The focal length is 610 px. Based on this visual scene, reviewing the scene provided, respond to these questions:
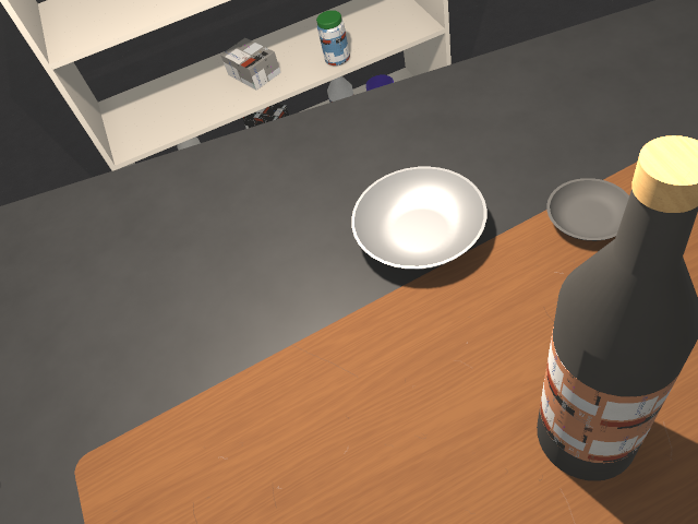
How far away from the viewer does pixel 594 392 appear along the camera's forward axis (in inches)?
14.30

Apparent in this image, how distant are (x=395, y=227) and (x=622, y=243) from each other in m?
0.37

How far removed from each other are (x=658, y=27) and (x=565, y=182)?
31.8 cm

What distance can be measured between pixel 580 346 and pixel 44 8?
1.43 m

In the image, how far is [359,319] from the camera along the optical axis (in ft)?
1.96

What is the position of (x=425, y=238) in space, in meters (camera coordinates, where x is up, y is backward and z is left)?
(0.024, -0.639, -0.080)

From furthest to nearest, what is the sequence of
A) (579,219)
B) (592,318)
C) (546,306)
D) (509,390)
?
(579,219), (546,306), (509,390), (592,318)

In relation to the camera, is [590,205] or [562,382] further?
[590,205]

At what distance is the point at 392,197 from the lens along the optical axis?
671 millimetres

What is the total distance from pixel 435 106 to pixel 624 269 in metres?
0.51

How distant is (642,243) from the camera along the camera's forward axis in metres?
0.29

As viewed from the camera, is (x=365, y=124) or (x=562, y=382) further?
(x=365, y=124)

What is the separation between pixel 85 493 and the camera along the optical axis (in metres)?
0.54

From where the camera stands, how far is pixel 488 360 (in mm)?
548

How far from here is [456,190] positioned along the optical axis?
0.65 metres

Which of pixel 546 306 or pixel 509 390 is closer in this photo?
pixel 509 390

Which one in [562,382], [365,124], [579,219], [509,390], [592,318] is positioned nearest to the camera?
[592,318]

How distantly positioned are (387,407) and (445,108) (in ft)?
1.31

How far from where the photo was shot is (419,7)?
62.81 inches

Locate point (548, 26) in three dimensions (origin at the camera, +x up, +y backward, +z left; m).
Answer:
(0.734, -1.920, -0.622)

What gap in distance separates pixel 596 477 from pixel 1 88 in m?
2.46

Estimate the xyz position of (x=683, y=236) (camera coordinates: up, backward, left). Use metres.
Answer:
(0.012, -0.279, -0.152)

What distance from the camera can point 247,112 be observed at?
1460mm
